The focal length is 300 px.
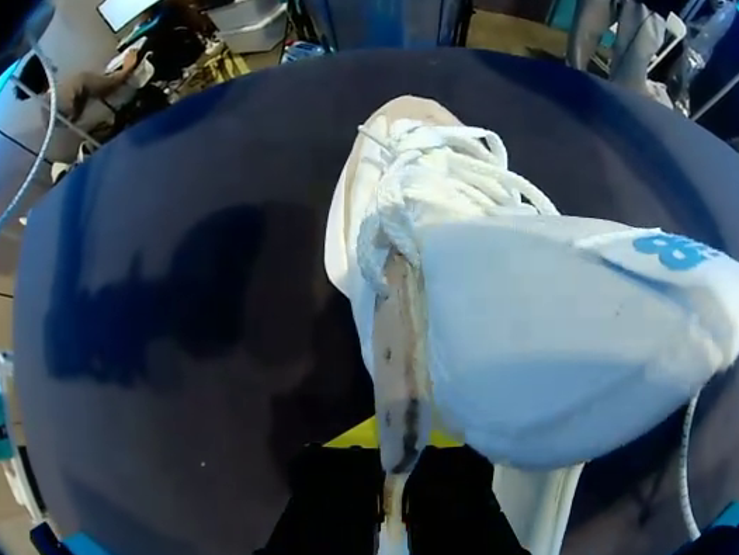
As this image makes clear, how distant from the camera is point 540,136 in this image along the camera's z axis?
208 millimetres

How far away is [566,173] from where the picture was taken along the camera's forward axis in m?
0.20

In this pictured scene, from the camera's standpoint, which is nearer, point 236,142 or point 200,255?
point 200,255

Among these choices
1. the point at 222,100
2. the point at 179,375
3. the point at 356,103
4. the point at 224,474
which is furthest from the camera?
the point at 222,100

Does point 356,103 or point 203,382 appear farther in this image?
point 356,103

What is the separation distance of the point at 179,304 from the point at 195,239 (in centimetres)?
5.5

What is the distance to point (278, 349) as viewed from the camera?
19.3 centimetres

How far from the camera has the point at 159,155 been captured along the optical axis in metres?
0.25

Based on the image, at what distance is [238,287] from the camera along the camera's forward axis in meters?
0.21

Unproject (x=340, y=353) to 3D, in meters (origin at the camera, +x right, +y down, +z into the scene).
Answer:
(-0.019, 0.049, 0.188)

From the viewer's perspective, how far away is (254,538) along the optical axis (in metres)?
0.16

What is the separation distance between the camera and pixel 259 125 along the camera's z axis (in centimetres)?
23.9

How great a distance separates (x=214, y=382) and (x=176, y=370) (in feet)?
0.14

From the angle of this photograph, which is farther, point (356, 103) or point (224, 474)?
point (356, 103)

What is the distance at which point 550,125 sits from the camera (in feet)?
0.69

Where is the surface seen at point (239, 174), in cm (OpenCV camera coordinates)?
(-11.3, -8.9, 22.9)

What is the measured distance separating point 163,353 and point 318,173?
197mm

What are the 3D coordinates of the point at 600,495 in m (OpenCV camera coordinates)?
(0.187, 0.176, 0.136)

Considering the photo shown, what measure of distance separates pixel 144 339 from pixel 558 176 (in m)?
0.39

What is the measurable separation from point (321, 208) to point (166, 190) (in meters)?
0.18

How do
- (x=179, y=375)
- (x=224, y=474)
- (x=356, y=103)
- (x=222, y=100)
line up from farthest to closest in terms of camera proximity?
(x=222, y=100) > (x=356, y=103) > (x=179, y=375) > (x=224, y=474)

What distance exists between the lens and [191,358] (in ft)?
0.65
